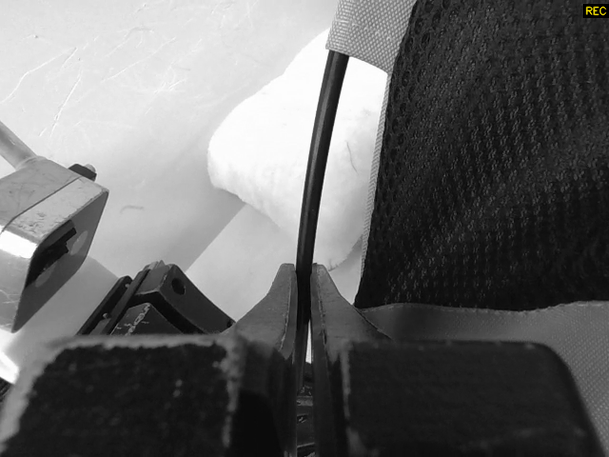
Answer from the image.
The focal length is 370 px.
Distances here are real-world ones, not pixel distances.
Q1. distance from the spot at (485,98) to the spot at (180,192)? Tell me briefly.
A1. Close to 23.3 inches.

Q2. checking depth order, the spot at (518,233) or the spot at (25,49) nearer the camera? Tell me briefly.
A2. The spot at (518,233) is nearer.

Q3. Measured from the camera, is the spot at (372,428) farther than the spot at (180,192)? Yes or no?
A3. no

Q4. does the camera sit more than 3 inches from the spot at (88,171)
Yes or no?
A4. yes

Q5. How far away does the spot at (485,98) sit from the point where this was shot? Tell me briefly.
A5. The camera is 4.8 inches from the spot at (485,98).

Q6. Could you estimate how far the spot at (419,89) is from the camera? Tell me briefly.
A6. About 4.9 inches.

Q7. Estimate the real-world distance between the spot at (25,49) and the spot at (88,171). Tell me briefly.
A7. Around 18.0 inches.

